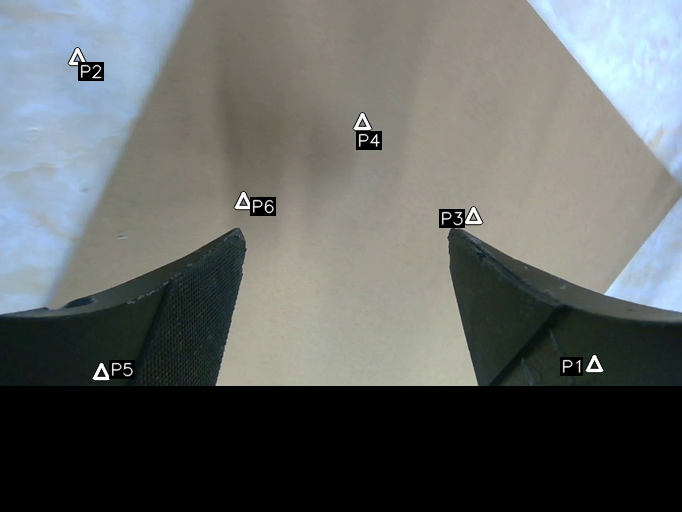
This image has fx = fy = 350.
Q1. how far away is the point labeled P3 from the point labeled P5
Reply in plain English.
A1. Roughly 22.1 cm in a straight line.

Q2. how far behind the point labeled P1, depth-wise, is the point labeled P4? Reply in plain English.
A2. It's 12.3 cm deeper.

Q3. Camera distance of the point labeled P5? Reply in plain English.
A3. 6.2 cm, roughly.

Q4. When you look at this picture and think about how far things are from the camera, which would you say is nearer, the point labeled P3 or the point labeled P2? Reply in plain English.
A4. The point labeled P2 is nearer the lens.

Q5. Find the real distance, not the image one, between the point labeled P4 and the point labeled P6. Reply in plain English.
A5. Around 7.5 cm.

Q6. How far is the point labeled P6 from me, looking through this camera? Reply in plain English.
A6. That's 18.1 cm.

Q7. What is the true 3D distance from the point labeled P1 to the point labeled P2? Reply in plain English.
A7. It comes to 18.9 cm.

